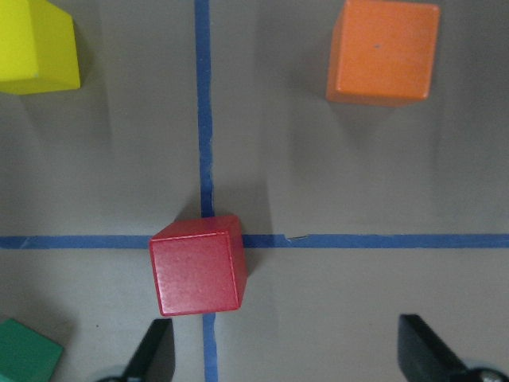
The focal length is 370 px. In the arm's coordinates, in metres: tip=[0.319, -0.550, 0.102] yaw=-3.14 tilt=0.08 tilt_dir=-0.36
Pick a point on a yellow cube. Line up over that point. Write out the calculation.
Yellow cube: at (37, 44)
Where the gripper would land: (284, 263)
Offset right in the image ~ -0.137 m
Offset up in the image ~ 0.141 m
Image right, in the arm's axes = (cos(yaw), sin(yaw)) = (cos(-3.14), sin(-3.14)) = (-1.000, -0.002)
Image up, in the arm's axes = (-sin(yaw), cos(yaw)) = (0.002, -1.000)
Move = offset right * image right + offset up * image up = -0.137 * (-1.000, -0.002) + 0.141 * (0.002, -1.000) = (0.137, -0.141) m
Goal = tip + move = (0.319, -0.550) + (0.137, -0.141) = (0.456, -0.691) m
Length of the move = sqrt(0.137**2 + (-0.141)**2) = 0.197 m
Lined up already (within 0.02 m)? 0.197 >= 0.02, so no
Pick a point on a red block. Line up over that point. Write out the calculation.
Red block: at (199, 260)
Where the gripper would land: (284, 263)
Offset right in the image ~ -0.049 m
Offset up in the image ~ 0.015 m
Image right, in the arm's axes = (cos(yaw), sin(yaw)) = (cos(-3.14), sin(-3.14)) = (-1.000, -0.002)
Image up, in the arm's axes = (-sin(yaw), cos(yaw)) = (0.002, -1.000)
Move = offset right * image right + offset up * image up = -0.049 * (-1.000, -0.002) + 0.015 * (0.002, -1.000) = (0.049, -0.015) m
Goal = tip + move = (0.319, -0.550) + (0.049, -0.015) = (0.368, -0.565) m
Length of the move = sqrt(0.049**2 + (-0.015)**2) = 0.051 m
Lined up already (within 0.02 m)? 0.051 >= 0.02, so no
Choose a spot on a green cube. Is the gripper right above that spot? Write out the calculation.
Green cube: at (29, 356)
Where the gripper would land: (284, 263)
Offset right in the image ~ -0.180 m
Offset up in the image ~ -0.062 m
Image right, in the arm's axes = (cos(yaw), sin(yaw)) = (cos(-3.14), sin(-3.14)) = (-1.000, -0.002)
Image up, in the arm's axes = (-sin(yaw), cos(yaw)) = (0.002, -1.000)
Move = offset right * image right + offset up * image up = -0.180 * (-1.000, -0.002) + (-0.062) * (0.002, -1.000) = (0.180, 0.062) m
Goal = tip + move = (0.319, -0.550) + (0.180, 0.062) = (0.499, -0.488) m
Length of the move = sqrt(0.180**2 + 0.062**2) = 0.190 m
Lined up (within 0.02 m)? 0.190 >= 0.02, so no
